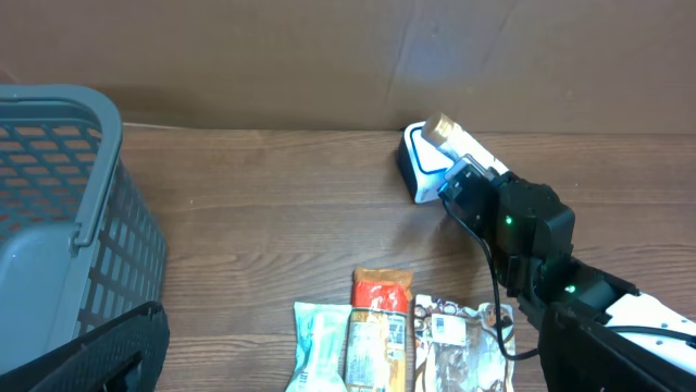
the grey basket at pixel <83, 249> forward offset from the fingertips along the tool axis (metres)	0.177
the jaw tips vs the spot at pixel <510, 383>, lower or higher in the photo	higher
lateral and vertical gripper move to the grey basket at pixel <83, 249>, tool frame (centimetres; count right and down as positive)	(-22.8, 10.0)
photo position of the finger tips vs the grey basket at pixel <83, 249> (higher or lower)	lower
